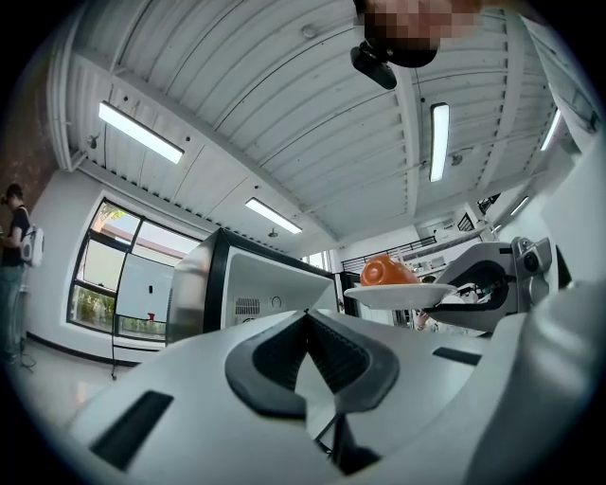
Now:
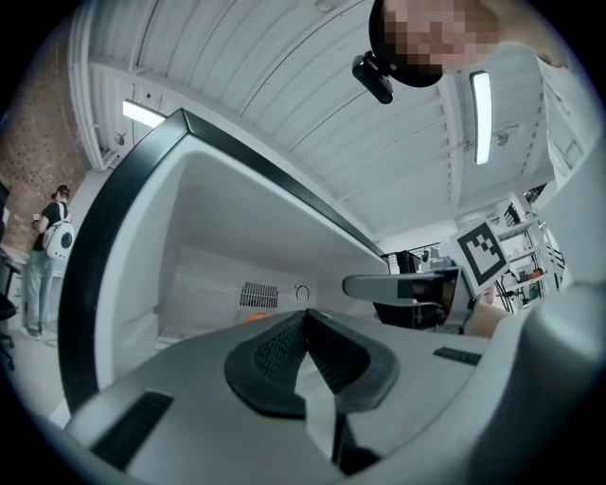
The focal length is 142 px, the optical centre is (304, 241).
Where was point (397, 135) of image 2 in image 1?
[359, 156]
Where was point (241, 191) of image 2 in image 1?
[250, 261]
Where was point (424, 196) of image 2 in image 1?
[383, 208]
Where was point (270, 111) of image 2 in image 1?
[244, 128]
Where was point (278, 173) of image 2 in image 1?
[266, 251]
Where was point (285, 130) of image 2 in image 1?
[257, 147]
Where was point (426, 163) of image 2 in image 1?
[384, 180]
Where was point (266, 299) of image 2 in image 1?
[252, 309]
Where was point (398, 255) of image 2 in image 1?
[339, 274]
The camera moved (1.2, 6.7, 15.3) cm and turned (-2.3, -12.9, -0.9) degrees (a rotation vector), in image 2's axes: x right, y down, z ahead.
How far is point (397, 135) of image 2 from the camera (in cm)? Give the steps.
Same point in image 1: (359, 156)
Lens distortion: too large to triangulate
Depth ≈ 131.1 cm
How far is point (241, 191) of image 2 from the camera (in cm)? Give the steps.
Same point in image 1: (250, 261)
Lens distortion: small
Corrected for the turn = (250, 261) rotated by (2.3, 12.9, 0.9) degrees = (284, 254)
Disparity in y = 254 − 191 = 63 px
Pixels from centre = 254 − 241 = 13 px
Depth = (focal length × move down − pixels from centre × move ahead) / disparity = (142 × 6.7 − 13 × 15.3) / 63 = (951.4 − 198.9) / 63 = 752.5 / 63 = 11.9 cm
